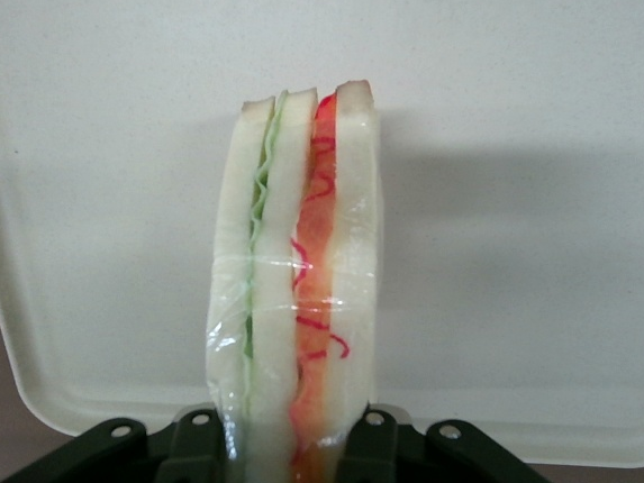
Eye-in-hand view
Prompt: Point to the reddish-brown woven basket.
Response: not visible

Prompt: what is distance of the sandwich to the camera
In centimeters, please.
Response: 11.4 cm

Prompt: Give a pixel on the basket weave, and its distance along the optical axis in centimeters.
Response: basket weave not found

